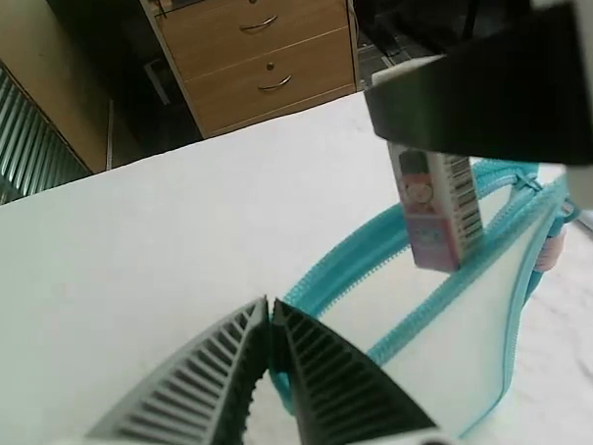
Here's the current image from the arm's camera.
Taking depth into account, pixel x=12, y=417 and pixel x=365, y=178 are 446 millimetres apart.
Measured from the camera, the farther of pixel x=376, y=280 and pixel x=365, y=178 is pixel x=365, y=178.
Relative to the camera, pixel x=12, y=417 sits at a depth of 431 millimetres.
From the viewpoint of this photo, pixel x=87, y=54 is 2044 millimetres away.
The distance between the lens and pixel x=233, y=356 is 108 millimetres.
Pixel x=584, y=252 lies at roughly 401 millimetres from the camera.
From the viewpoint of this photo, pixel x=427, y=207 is 157 millimetres away.
